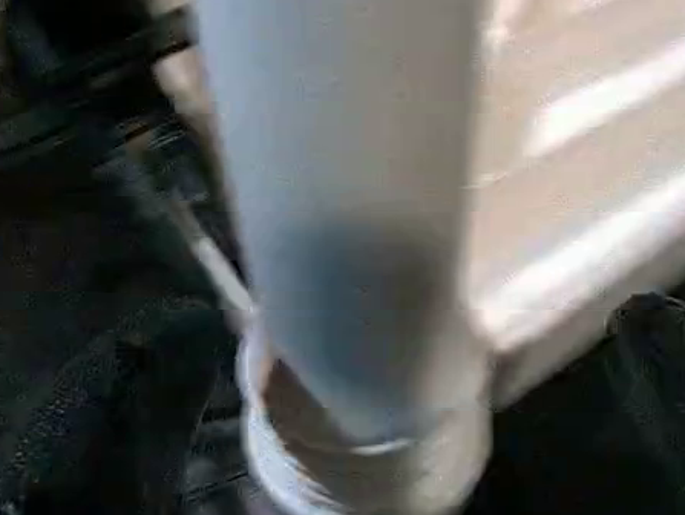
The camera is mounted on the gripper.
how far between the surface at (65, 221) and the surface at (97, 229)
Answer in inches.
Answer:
0.6 inches
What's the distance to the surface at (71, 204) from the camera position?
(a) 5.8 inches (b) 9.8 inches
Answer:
(b)
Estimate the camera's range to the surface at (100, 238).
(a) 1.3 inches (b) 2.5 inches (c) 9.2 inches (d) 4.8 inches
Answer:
(c)
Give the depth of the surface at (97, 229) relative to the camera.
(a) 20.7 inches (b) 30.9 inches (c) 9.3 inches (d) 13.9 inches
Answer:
(c)
